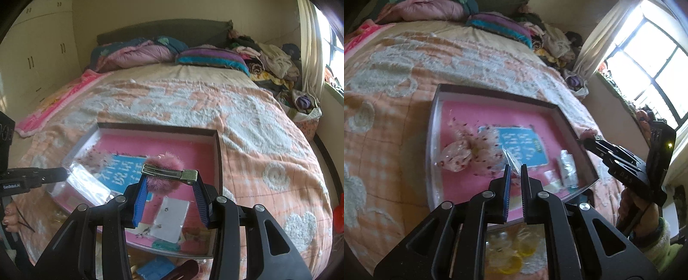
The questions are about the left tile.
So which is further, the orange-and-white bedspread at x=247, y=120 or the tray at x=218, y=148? the orange-and-white bedspread
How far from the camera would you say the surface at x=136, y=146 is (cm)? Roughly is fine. approximately 28 centimeters
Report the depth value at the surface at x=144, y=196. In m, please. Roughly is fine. approximately 0.09 meters
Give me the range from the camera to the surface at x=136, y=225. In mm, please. approximately 64 millimeters
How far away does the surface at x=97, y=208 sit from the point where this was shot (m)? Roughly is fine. approximately 0.07 meters
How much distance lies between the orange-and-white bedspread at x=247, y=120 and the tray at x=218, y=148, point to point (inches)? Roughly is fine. approximately 8 inches
